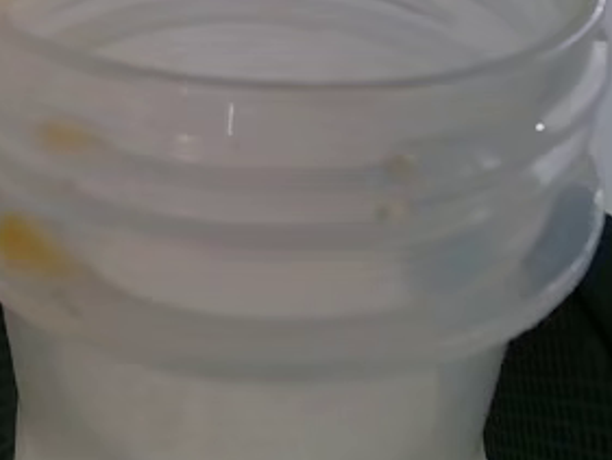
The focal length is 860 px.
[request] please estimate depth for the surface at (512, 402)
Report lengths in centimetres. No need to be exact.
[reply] The depth is 8 cm.
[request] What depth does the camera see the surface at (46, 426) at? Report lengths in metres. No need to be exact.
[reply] Roughly 0.08 m from the viewpoint.
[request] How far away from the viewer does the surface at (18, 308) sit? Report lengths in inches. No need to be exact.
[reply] It's 3 in away.
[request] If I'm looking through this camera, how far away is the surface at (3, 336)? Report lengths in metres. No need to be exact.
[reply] It's 0.07 m away.
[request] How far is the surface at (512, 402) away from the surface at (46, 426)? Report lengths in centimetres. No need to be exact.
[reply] 4 cm
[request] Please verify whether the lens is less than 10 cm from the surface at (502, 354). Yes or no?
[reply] yes
